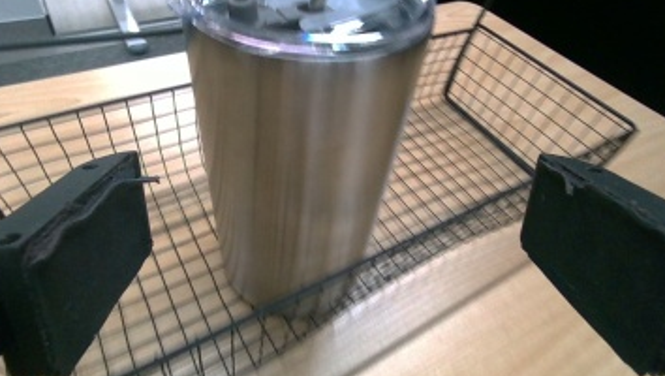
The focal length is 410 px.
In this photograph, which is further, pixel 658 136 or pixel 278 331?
pixel 658 136

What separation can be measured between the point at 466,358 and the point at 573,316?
79 millimetres

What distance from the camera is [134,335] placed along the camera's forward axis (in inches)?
8.19

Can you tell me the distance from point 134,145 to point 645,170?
0.422 m

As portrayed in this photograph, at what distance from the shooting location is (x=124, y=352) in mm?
202

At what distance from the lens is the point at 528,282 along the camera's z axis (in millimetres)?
267

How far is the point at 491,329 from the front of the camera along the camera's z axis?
242mm

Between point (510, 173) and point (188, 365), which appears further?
point (510, 173)

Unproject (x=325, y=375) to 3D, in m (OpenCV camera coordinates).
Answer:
(-0.004, 0.096, 0.212)

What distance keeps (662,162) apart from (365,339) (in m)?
0.325

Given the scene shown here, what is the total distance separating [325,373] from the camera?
21.3 cm

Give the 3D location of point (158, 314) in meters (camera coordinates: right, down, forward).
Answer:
(-0.094, 0.068, 0.217)

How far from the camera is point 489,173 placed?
328 mm

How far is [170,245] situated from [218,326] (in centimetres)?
6.1

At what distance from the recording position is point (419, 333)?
0.766 feet

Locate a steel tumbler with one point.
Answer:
(303, 126)

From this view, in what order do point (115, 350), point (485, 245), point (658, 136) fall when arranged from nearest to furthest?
1. point (115, 350)
2. point (485, 245)
3. point (658, 136)

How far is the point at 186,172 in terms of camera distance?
11.20 inches
